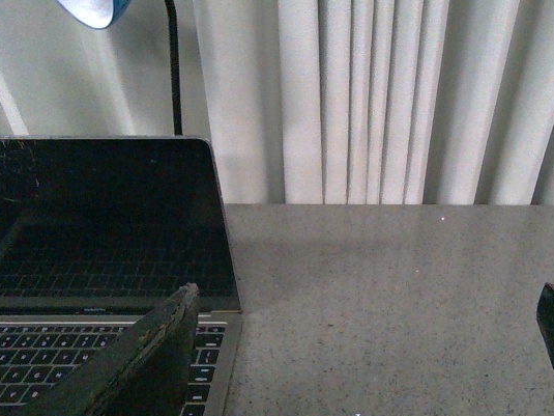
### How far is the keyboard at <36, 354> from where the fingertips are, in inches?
16.5

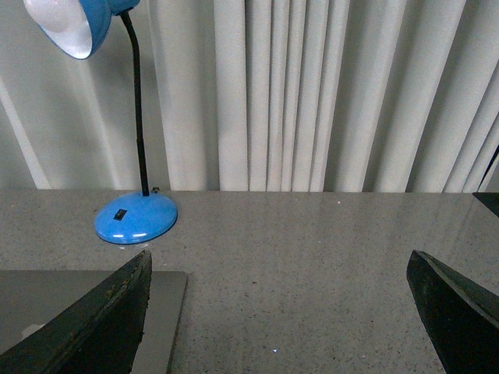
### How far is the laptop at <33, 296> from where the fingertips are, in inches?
16.7

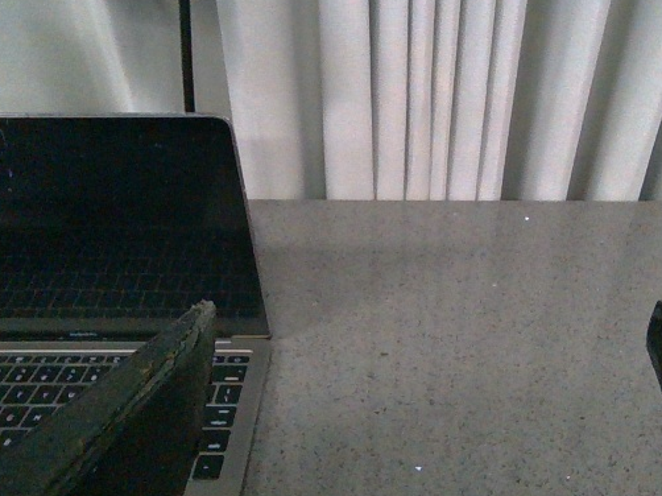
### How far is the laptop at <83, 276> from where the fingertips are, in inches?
14.5

